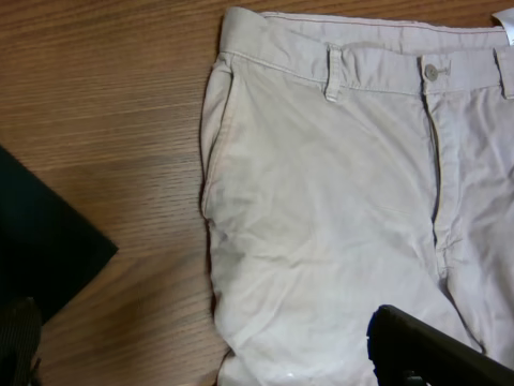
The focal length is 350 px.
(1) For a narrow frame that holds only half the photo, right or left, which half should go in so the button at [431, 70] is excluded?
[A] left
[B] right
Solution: [A]
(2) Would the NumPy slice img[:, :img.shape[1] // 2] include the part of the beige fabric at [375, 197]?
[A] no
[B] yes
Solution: [A]
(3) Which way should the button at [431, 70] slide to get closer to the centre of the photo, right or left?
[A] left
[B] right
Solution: [A]
